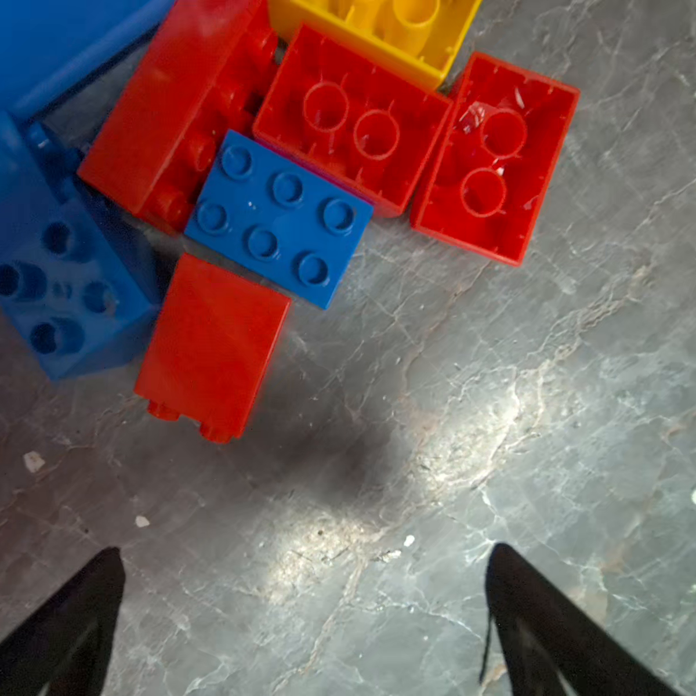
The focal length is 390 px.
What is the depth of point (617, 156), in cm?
13.0
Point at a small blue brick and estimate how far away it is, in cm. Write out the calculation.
Position in the image: (275, 218)
Opposite edges: (206, 181), (350, 257)
Apparent span = sqrt((350 - 206)**2 + (257 - 181)**2) = 163 px
Physical span ~ 4.6 cm
Distance = focal length * physical span / apparent span = 390 * 4.6 / 163 = 11.0 cm
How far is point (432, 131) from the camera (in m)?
0.11
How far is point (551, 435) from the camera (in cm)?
13.6
